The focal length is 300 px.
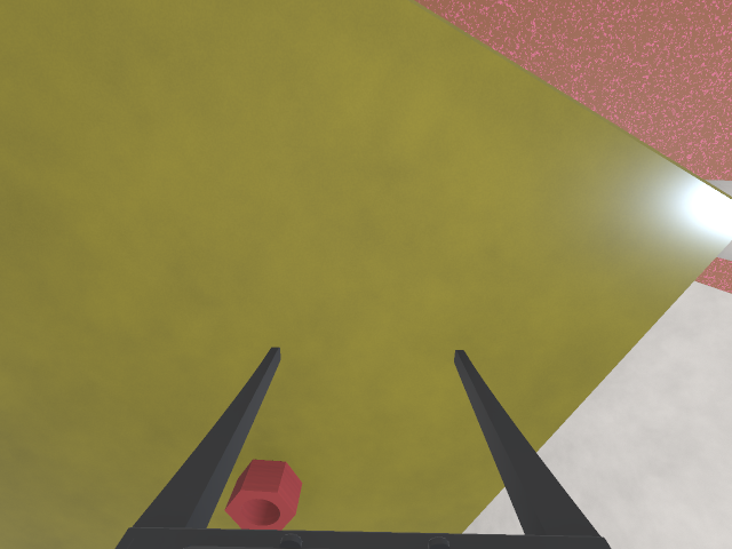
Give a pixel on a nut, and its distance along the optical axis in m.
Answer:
[265,486], 0.182 m

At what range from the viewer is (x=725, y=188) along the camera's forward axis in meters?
0.343

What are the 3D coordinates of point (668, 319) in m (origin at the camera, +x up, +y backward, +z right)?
(-0.073, -0.480, 0.489)

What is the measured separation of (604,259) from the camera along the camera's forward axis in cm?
15.0

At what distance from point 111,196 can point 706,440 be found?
0.660m

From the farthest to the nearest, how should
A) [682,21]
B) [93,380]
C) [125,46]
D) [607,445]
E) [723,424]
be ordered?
[682,21] > [607,445] > [723,424] > [93,380] > [125,46]

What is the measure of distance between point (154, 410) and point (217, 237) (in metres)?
0.124

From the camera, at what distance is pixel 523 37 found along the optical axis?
82.4 centimetres

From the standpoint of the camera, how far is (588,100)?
0.874 meters

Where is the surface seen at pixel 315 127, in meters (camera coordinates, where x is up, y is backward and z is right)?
(0.065, -0.131, -0.022)

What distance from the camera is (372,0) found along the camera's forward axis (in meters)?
0.116

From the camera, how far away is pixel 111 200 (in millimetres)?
142

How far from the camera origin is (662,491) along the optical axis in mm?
401

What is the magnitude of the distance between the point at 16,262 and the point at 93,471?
0.493ft

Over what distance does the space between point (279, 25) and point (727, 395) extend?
621mm

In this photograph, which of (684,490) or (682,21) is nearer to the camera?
(684,490)

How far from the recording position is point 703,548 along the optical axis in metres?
0.348

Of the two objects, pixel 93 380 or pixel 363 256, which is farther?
pixel 93 380
